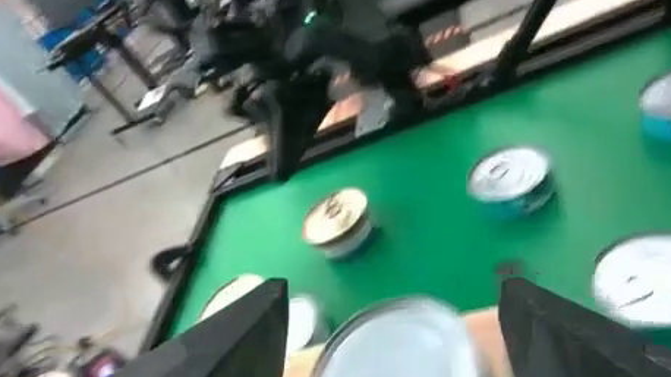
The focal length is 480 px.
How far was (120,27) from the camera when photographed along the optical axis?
177.85 inches

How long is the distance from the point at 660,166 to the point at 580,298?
161mm

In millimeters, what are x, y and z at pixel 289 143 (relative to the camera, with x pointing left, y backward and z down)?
(37, -391, -36)

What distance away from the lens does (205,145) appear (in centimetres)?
360.7

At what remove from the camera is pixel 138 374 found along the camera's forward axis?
0.062 meters

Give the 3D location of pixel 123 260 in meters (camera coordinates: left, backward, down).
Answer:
(1.277, -2.888, 0.437)

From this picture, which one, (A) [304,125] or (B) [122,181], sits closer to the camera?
(A) [304,125]

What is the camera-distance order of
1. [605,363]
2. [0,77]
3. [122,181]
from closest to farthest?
[605,363]
[122,181]
[0,77]

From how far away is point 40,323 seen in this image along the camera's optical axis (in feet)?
9.335

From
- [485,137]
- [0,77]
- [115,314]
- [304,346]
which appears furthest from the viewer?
[0,77]

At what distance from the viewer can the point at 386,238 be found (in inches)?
21.67

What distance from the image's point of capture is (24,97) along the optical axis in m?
5.142

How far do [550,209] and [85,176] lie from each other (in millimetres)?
4792

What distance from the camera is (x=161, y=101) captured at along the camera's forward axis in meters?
4.665

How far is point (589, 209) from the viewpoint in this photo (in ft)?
1.441

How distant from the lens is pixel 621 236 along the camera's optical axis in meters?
0.400

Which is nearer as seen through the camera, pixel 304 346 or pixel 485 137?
pixel 304 346

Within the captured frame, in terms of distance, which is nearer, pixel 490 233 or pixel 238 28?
pixel 238 28

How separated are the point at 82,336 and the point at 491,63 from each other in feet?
8.444

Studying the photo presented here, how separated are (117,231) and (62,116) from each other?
292.4 cm

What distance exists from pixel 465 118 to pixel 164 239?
2504 millimetres

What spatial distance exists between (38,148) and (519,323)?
6.134m

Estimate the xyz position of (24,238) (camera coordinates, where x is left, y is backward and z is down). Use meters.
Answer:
(2.652, -4.097, 0.429)
